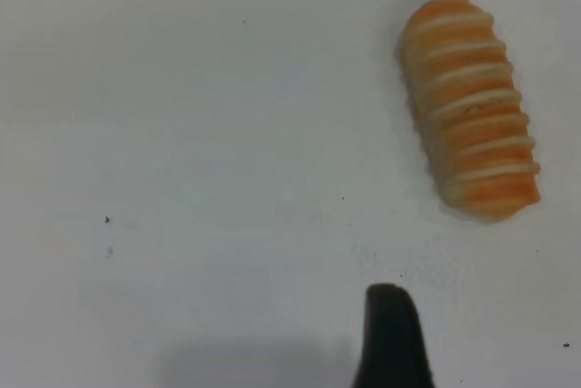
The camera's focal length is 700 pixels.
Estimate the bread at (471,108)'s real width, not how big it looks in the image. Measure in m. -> About 0.066 metres
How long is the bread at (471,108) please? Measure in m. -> About 0.146 metres
